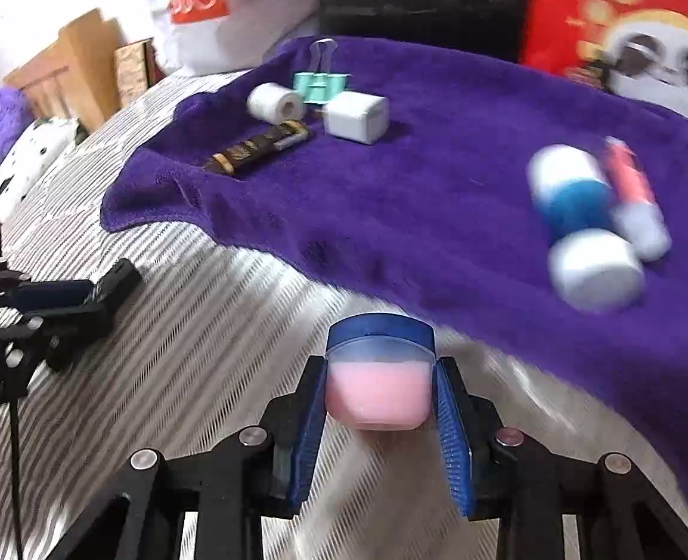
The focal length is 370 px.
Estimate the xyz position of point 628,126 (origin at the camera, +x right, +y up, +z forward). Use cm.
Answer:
(19.8, 11.0, 18.4)

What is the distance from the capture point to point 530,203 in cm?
17.4

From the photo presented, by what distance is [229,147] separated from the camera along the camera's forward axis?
0.789 feet

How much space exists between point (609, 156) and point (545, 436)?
19.2 centimetres

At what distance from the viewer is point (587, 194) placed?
0.13 meters

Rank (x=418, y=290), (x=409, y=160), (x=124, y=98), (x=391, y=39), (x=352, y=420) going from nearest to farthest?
(x=352, y=420) < (x=418, y=290) < (x=409, y=160) < (x=391, y=39) < (x=124, y=98)

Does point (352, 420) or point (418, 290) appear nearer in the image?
point (352, 420)

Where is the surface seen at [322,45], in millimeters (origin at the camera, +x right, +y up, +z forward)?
(-22, 191, 256)

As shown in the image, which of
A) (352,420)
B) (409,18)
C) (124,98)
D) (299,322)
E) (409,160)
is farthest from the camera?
(124,98)

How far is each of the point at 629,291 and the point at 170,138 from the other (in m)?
0.27

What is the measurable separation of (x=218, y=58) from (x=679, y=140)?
436mm

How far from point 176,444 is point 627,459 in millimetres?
154

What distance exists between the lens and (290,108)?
0.24 metres

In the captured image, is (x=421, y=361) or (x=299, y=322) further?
(x=299, y=322)

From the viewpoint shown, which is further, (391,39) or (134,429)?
(391,39)

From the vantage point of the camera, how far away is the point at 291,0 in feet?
0.96

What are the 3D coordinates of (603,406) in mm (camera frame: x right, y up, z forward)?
(101, -51, 111)

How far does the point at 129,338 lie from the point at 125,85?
0.78m

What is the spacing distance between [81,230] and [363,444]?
25.3 cm

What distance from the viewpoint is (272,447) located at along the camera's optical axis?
7.7 centimetres

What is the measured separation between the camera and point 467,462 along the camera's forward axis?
0.07m

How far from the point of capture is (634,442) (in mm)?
99

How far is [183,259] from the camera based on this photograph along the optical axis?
0.19 m
